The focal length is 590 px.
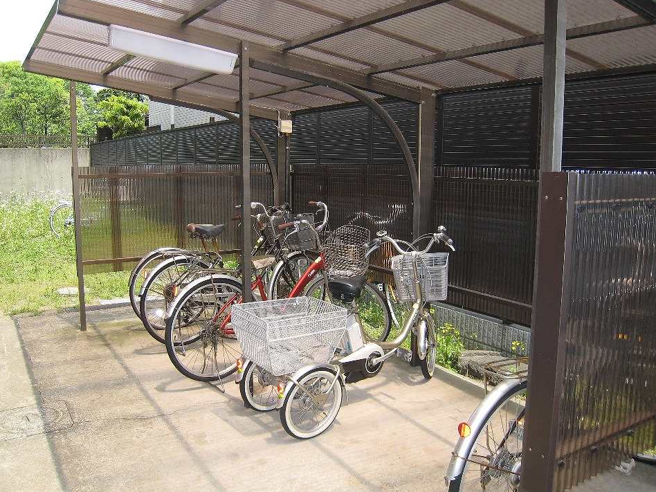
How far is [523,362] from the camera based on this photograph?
9.86 feet

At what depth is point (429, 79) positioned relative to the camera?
5.23m

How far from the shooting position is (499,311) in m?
5.09

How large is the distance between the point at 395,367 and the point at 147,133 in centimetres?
1351

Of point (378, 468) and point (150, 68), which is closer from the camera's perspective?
point (378, 468)

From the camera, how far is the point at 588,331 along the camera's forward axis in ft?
8.14

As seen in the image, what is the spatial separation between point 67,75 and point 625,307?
5524 millimetres

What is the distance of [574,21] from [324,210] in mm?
3226

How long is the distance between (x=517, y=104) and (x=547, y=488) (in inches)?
152

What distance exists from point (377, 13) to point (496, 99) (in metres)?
2.20

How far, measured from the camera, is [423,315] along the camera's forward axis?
15.7 feet

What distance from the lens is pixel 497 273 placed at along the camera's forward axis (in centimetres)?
514

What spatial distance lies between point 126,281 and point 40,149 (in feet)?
42.7

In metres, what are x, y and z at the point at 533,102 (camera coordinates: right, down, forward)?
(1.82, -1.28, 5.27)

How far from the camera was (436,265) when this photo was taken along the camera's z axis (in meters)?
4.69

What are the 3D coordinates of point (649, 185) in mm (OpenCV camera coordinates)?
(1482, -278, 2742)

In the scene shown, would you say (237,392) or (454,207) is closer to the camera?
(237,392)

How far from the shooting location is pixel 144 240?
697 cm

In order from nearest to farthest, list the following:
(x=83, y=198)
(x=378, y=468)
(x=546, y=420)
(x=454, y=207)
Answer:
(x=546, y=420) < (x=378, y=468) < (x=454, y=207) < (x=83, y=198)

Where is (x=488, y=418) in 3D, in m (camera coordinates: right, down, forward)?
(0.72, 0.78, 2.68)

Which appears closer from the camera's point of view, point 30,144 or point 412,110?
point 412,110

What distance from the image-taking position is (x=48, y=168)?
63.1ft

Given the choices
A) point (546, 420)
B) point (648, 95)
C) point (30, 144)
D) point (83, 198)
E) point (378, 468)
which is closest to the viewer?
point (546, 420)
